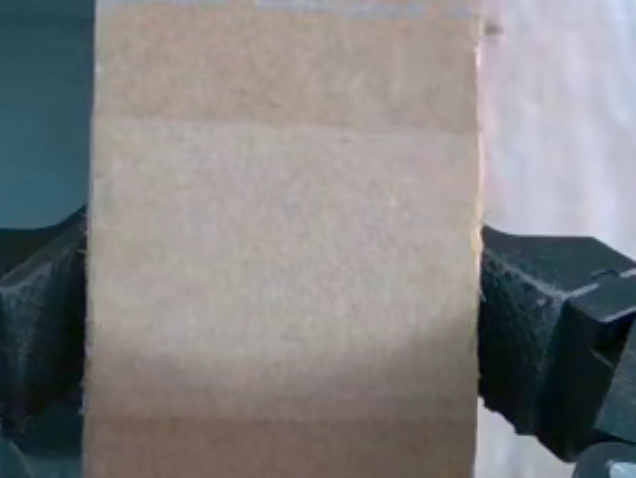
Q: Work out how far the box at (288,119) is from the camera's viewpoint. Report lengths in centimetres. Number only.
A: 12.2
